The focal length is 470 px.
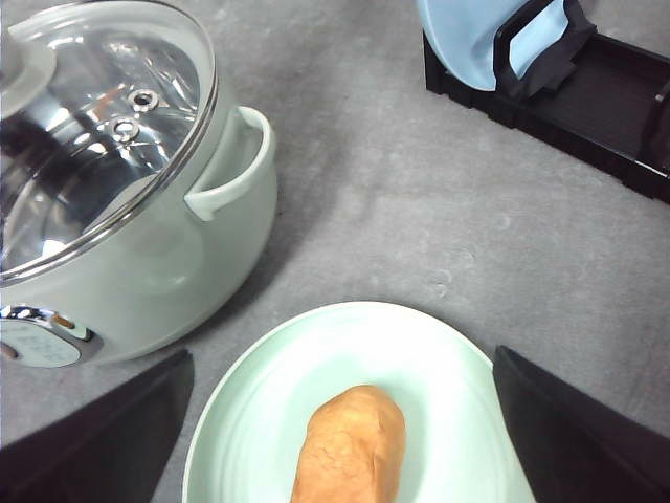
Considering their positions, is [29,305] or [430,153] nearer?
[29,305]

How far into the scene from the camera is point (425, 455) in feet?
0.928

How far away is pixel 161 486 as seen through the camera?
0.306m

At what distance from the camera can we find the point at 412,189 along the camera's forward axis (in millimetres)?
386

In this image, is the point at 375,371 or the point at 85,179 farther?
the point at 85,179

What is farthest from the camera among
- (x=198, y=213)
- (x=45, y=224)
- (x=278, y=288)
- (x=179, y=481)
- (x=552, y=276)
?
(x=45, y=224)

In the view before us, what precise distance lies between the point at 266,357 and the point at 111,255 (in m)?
0.119

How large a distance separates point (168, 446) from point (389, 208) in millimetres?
294

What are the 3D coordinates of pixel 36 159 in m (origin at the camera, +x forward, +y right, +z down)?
(0.399, -0.259, -0.076)

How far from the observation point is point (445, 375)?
30.0 cm

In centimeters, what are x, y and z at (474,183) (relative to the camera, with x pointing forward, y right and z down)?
(37.8, 10.4, -5.3)

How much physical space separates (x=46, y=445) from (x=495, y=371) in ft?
0.332

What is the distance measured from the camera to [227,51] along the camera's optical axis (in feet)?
1.741

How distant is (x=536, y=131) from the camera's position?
1.254ft

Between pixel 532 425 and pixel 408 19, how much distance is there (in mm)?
484

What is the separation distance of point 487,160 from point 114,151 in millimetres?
317

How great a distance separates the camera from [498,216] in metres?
0.358

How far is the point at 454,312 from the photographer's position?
0.327 m

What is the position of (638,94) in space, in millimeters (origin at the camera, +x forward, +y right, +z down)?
(384, 237, -125)

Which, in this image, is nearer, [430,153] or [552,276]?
[552,276]

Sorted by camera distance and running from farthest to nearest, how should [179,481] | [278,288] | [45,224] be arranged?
1. [45,224]
2. [278,288]
3. [179,481]

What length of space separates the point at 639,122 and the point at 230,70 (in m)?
0.391

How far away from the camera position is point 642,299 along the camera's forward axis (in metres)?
0.308
